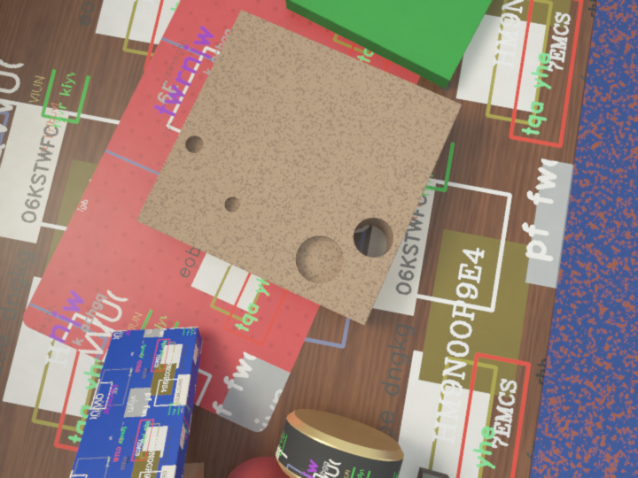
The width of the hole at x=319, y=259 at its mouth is 35 mm.
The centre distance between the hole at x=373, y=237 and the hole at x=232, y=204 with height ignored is 107 mm.
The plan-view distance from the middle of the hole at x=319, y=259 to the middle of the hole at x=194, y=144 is 127 mm.
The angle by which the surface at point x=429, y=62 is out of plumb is 90 deg.
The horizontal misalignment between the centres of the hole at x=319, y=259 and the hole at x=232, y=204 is 76 mm.
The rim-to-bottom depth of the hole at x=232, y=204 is 6 mm.
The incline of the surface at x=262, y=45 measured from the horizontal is 0 deg.
